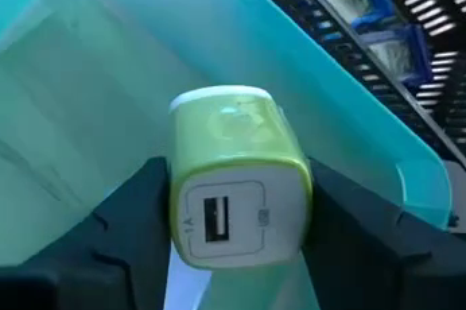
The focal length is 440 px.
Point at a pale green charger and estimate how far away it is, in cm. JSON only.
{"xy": [241, 179], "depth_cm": 8.4}
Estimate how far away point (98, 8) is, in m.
0.193
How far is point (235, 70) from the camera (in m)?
0.207
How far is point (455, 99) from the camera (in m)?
0.242
